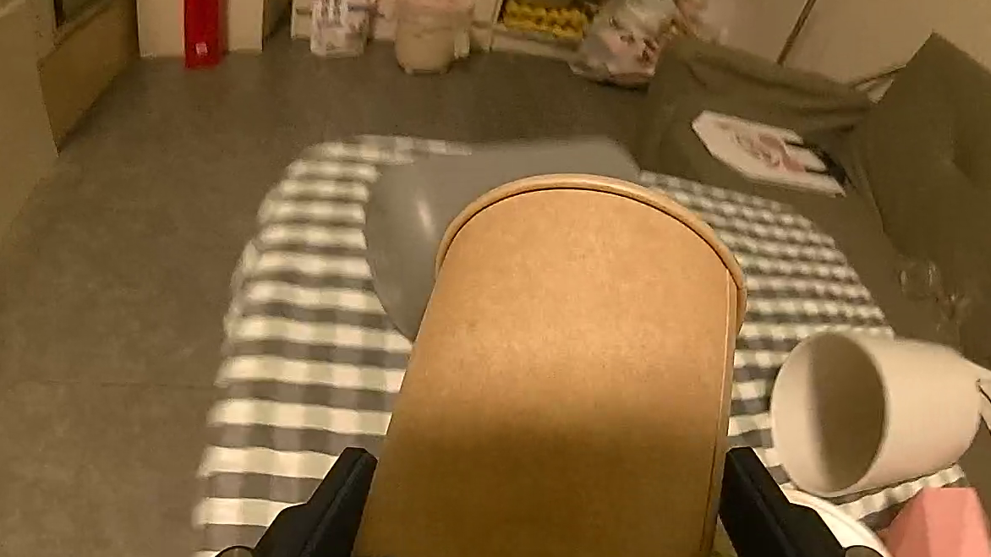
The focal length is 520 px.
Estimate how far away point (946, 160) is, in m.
0.791
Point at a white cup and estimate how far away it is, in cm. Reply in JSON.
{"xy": [869, 412], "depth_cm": 20.0}
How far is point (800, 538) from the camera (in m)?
0.075
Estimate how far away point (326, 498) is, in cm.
8.6
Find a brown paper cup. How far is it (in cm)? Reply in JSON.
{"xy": [550, 473], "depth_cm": 7.4}
